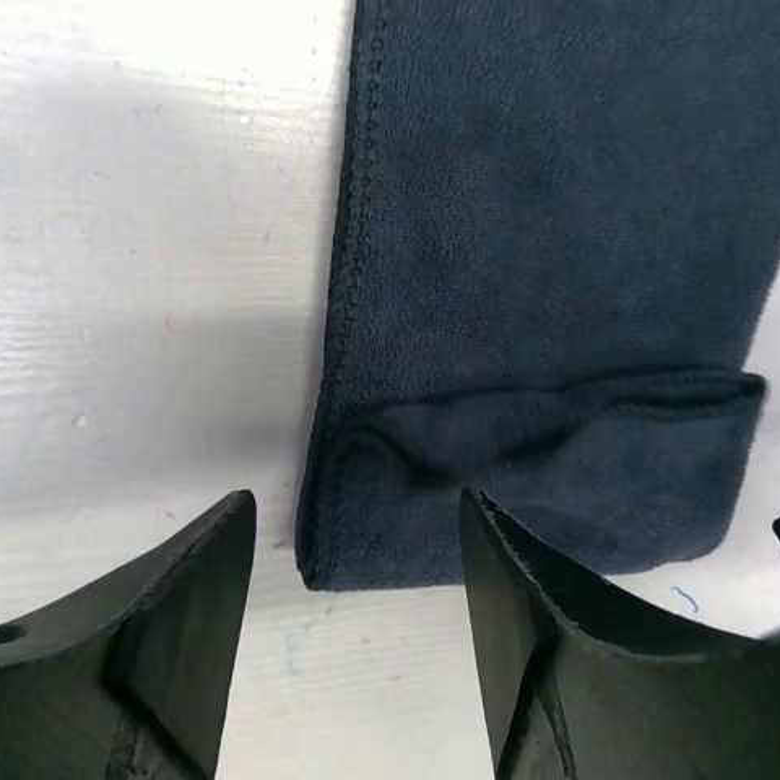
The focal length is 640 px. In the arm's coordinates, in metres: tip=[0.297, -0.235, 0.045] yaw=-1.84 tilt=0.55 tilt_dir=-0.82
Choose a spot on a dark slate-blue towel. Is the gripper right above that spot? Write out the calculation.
Dark slate-blue towel: pixel (576, 174)
Spot straight below the gripper: (329, 446)
Offset right in the picture ~ 0.070 m
Offset up in the picture ~ 0.070 m
Picture right, in the arm's axes = (cos(yaw), sin(yaw)) = (cos(-1.84), sin(-1.84)) = (-0.266, -0.964)
Picture up, in the arm's axes = (-sin(yaw), cos(yaw)) = (0.964, -0.266)
Move = offset right * picture right + offset up * picture up = 0.070 * (-0.266, -0.964) + 0.070 * (0.964, -0.266) = (0.049, -0.086) m
Goal = tip + move = (0.297, -0.235) + (0.049, -0.086) = (0.346, -0.321) m
Distance to move = sqrt(0.049**2 + (-0.086)**2) = 0.099 m
Lined up (within 0.02 m)? 0.099 >= 0.02, so no
